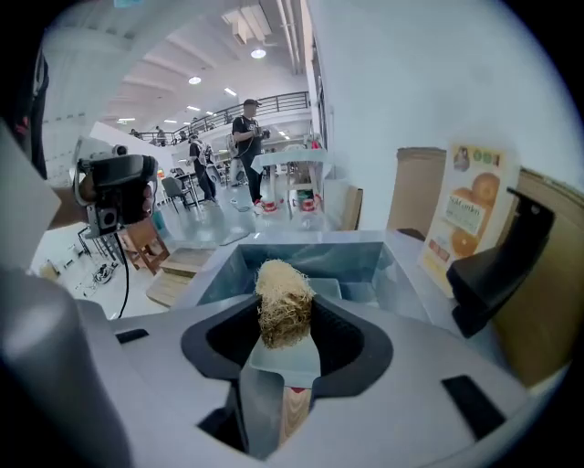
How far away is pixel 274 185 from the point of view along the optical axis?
1.25 metres

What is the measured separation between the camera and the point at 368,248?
0.908ft

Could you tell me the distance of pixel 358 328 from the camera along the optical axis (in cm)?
5.4

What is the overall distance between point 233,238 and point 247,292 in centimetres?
14.5

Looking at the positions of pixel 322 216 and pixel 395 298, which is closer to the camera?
pixel 395 298

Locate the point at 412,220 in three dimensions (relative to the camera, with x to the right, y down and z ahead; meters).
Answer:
(0.356, -0.026, 0.319)

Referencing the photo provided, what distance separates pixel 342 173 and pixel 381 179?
0.80 metres

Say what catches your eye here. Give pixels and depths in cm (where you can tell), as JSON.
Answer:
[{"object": "scrubber", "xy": [284, 295], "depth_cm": 9.8}, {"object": "pan", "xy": [285, 359]}]

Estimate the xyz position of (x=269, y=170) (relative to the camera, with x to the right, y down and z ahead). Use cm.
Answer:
(-17.8, -54.5, 120.8)

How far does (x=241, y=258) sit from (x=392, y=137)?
2.148 ft

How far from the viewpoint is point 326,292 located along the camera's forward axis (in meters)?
0.31

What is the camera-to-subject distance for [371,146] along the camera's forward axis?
57.3 cm

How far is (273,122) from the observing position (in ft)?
16.59

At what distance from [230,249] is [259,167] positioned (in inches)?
39.68

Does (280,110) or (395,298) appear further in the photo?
(280,110)

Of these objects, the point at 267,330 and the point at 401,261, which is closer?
the point at 267,330

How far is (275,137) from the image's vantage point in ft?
17.13

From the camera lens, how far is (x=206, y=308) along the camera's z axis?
0.225ft
